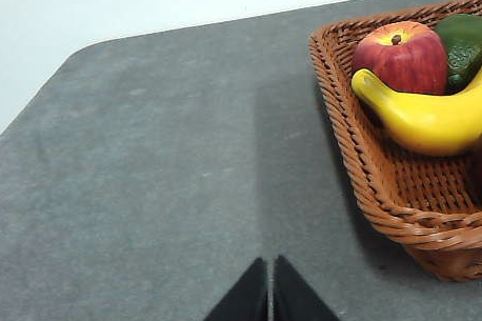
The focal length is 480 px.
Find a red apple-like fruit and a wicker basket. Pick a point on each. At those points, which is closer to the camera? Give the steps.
Red apple-like fruit: at (404, 53), depth ≈ 33.1 cm
Wicker basket: at (414, 197), depth ≈ 30.0 cm
Compare the depths: 30.0 < 33.1
Closer: wicker basket
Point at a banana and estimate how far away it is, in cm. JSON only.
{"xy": [429, 124], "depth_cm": 29.8}
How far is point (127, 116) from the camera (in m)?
0.48
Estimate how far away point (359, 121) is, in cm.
30.6
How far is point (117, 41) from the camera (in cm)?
70.9
